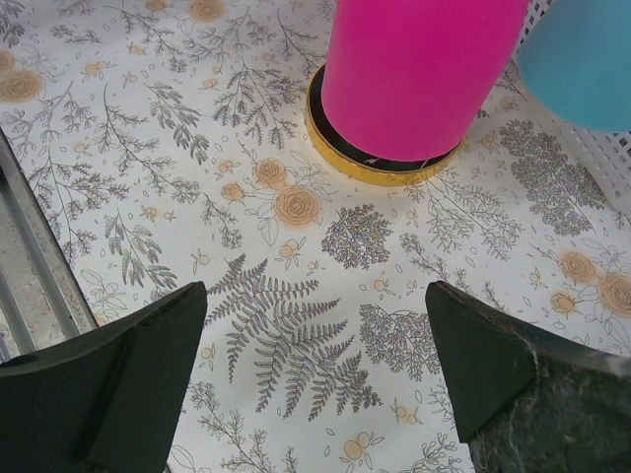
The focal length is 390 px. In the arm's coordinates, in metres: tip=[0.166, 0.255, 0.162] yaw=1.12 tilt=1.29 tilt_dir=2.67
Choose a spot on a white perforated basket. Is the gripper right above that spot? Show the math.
White perforated basket: at (603, 153)
Where the gripper would land: (307, 348)
Gap right in the picture ≈ 0.260 m
Gap up in the picture ≈ 0.163 m
Picture right, in the arm's axes = (cos(yaw), sin(yaw)) = (cos(1.12), sin(1.12)) = (0.436, 0.900)
Picture up, in the arm's axes = (-sin(yaw), cos(yaw)) = (-0.900, 0.436)
Move = gap right × picture right + gap up × picture up = 0.260 × (0.436, 0.900) + 0.163 × (-0.900, 0.436) = (-0.033, 0.305) m
Target = tip + move = (0.166, 0.255) + (-0.033, 0.305) = (0.133, 0.560) m
Distance to move = √((-0.033)² + 0.305²) = 0.307 m
Lined up (within 0.02 m)? 0.307 ≥ 0.02, so no
